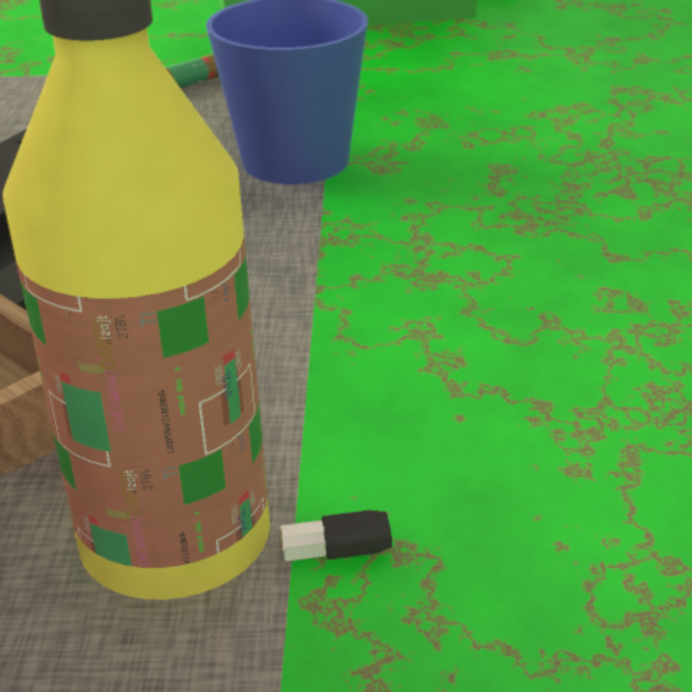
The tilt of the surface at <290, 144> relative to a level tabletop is 81°.
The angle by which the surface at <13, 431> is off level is 90°.
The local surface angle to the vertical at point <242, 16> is 10°.
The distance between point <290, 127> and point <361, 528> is 29.9 centimetres.
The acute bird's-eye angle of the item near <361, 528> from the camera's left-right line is 8°.
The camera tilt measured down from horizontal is 34°.
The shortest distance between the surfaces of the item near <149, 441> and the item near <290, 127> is 24.1 centimetres.
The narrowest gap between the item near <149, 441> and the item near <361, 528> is 0.6 centimetres.
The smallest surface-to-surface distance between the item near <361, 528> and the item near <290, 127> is 28.7 centimetres.
